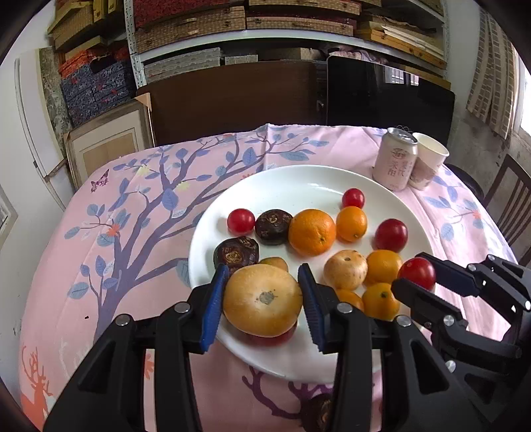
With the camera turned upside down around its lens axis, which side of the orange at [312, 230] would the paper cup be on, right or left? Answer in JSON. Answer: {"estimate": "left"}
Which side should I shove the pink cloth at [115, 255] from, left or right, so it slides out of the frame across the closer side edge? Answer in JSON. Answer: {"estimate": "right"}
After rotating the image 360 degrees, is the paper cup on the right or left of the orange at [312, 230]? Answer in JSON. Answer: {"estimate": "right"}
